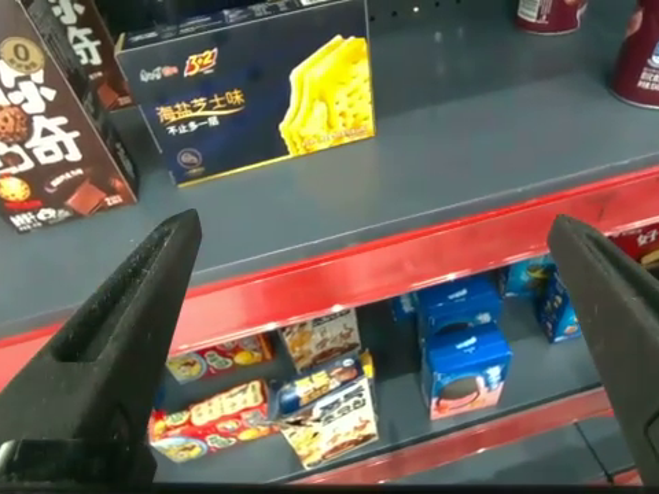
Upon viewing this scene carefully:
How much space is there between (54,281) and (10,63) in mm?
124

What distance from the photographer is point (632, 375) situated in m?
0.088

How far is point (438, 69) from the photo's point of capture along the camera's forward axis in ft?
1.366

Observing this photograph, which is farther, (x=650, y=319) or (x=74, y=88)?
(x=74, y=88)

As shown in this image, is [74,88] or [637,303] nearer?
[637,303]

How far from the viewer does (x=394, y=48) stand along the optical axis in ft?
1.490

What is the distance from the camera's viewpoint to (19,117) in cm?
25.7

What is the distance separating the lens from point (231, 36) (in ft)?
0.871

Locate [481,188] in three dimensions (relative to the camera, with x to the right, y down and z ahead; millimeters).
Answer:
(101, -39, 299)

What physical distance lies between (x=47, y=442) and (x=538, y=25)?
20.26 inches

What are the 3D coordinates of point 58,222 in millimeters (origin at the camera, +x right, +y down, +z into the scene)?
(-185, -16, 311)

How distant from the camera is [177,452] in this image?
52.8 cm

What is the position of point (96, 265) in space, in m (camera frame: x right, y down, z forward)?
(-0.146, 0.012, 0.285)

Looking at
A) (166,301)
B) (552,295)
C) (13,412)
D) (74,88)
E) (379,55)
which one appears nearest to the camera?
(13,412)

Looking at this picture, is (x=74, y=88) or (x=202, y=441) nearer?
(x=74, y=88)

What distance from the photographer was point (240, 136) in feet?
1.015

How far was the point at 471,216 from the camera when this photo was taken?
11.30 inches

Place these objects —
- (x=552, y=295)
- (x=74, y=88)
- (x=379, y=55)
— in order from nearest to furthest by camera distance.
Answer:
(x=74, y=88)
(x=379, y=55)
(x=552, y=295)

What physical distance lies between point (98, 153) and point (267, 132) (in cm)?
10.7

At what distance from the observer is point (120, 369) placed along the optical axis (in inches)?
3.19

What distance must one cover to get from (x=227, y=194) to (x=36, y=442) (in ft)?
0.858

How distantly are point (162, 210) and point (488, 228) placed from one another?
21.8cm

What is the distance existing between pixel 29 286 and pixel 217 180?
136mm
